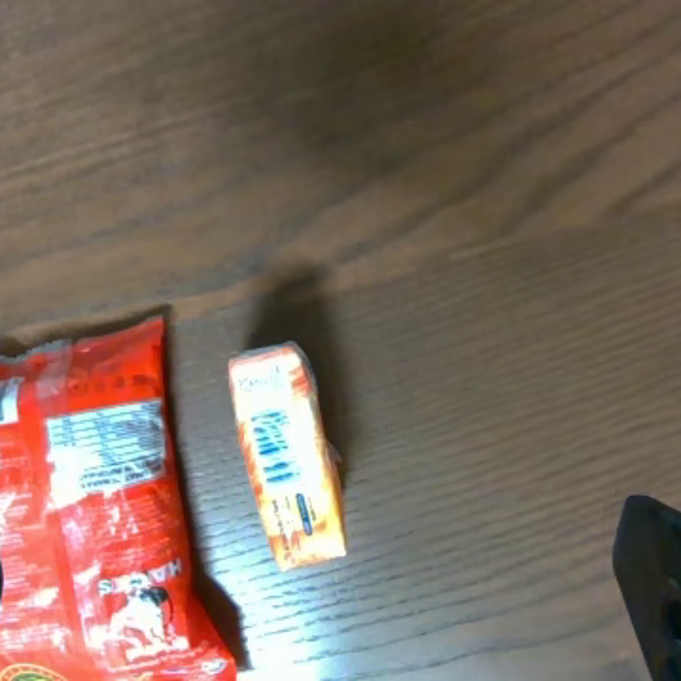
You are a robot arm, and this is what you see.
How long is the packet at (282, 441) please? I need it in centimetres.
=> about 8 cm
Set the gripper width for the packet at (282, 441): how wide is it? I need it in centimetres.
=> about 3 cm
How much distance separates the camera from the packet at (282, 441)? I need it in centimetres.
=> about 21 cm
